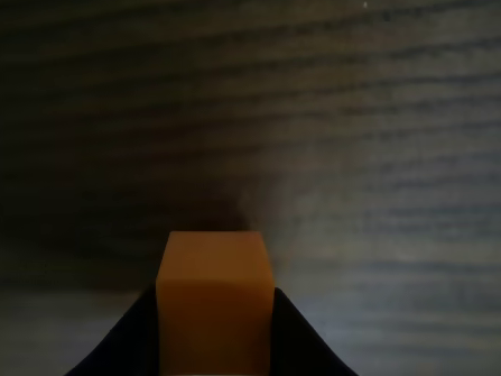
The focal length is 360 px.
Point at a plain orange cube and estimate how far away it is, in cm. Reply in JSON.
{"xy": [214, 280], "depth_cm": 7.9}
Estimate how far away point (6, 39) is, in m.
0.10
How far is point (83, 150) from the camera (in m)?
0.11
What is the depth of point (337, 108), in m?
0.11
